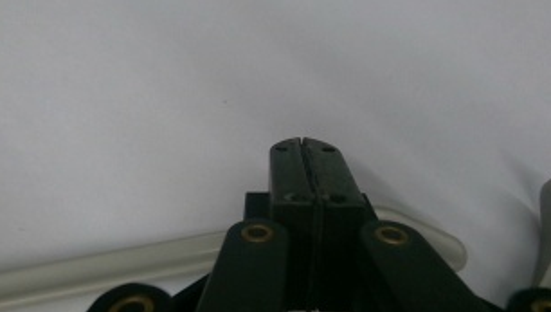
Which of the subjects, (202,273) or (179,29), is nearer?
(202,273)

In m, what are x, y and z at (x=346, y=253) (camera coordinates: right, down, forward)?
(0.014, 0.019, 0.076)

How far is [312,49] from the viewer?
14.4 centimetres

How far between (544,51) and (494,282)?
92 mm

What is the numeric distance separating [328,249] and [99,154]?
85 millimetres

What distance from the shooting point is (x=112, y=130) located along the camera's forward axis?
12.8cm

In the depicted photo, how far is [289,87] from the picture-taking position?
13.8 cm

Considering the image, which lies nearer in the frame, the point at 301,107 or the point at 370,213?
the point at 370,213

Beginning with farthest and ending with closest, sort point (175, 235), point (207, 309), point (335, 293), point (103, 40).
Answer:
point (103, 40)
point (175, 235)
point (335, 293)
point (207, 309)

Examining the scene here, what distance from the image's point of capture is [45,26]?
0.14 meters

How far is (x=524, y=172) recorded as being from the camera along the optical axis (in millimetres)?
134

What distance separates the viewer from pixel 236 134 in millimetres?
131

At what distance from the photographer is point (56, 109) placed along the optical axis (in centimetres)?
12.9

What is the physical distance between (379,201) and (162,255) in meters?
0.07

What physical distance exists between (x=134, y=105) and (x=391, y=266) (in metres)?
0.10

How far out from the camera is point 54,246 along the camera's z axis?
115mm

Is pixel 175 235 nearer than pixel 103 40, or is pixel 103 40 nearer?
pixel 175 235

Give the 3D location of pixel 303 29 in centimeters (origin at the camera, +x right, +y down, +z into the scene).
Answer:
(1.0, -4.8, 14.7)

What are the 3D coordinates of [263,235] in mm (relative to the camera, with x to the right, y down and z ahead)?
(-2, 14, 71)

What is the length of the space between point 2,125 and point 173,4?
0.241 feet

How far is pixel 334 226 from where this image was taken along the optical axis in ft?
0.25

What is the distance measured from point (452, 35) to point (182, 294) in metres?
0.14

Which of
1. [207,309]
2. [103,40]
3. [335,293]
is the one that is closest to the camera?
[207,309]
